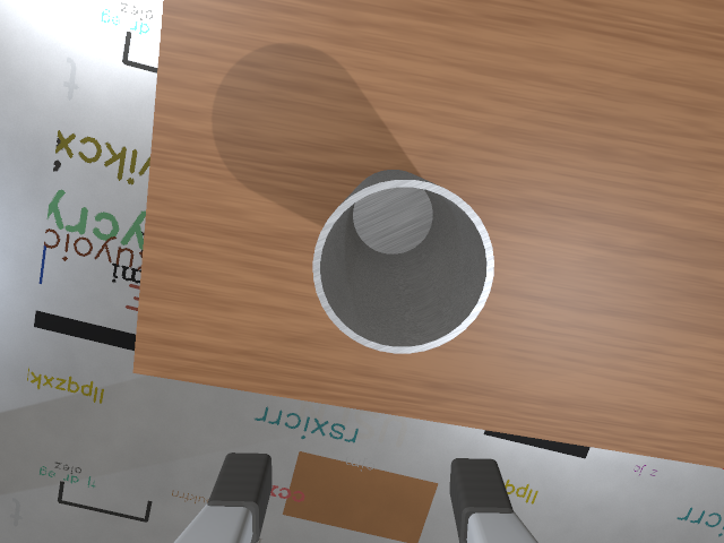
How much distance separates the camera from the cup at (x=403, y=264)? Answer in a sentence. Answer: By my estimate, the cup at (x=403, y=264) is 358 millimeters from the camera.
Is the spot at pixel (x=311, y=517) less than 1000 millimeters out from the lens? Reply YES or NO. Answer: YES
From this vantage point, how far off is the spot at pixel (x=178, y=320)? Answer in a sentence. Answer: The spot at pixel (x=178, y=320) appears at a camera distance of 391 millimeters.
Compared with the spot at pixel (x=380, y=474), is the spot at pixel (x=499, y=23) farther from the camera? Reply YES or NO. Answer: NO
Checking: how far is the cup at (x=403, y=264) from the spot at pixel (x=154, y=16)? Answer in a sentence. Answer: The distance from the cup at (x=403, y=264) to the spot at pixel (x=154, y=16) is 188 millimeters.
